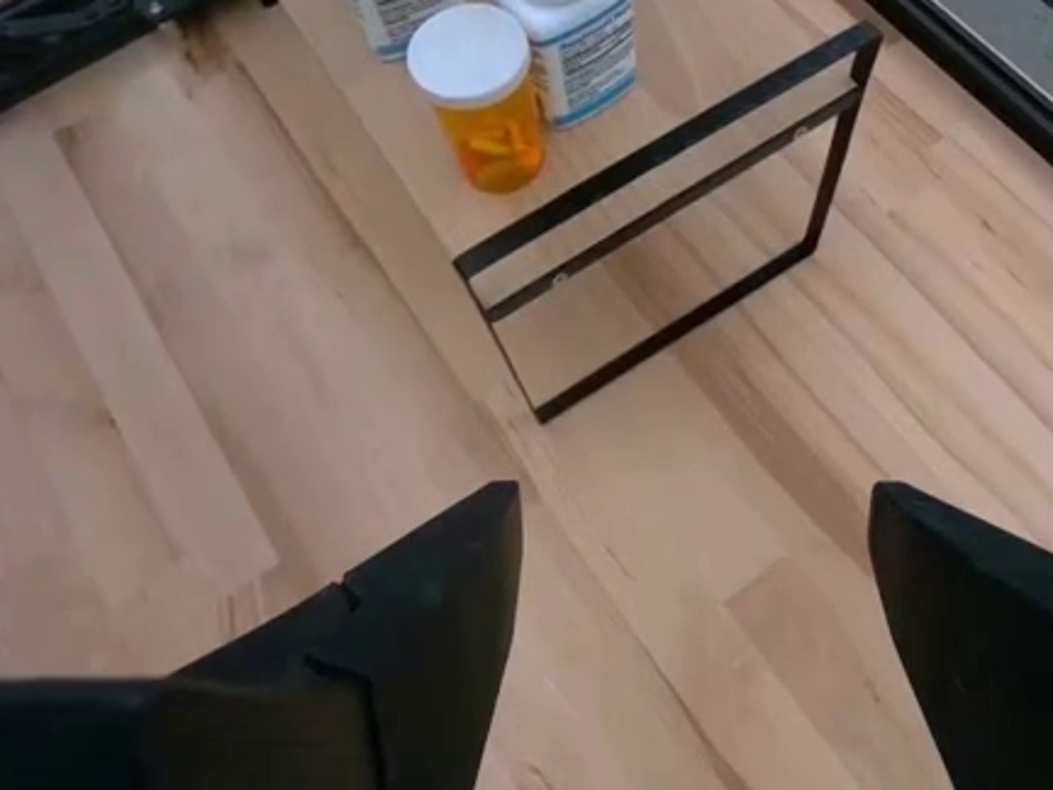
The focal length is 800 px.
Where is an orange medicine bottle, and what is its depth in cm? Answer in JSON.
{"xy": [471, 57], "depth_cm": 29.2}
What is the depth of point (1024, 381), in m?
0.461
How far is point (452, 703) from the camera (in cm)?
7.7
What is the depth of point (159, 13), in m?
0.565
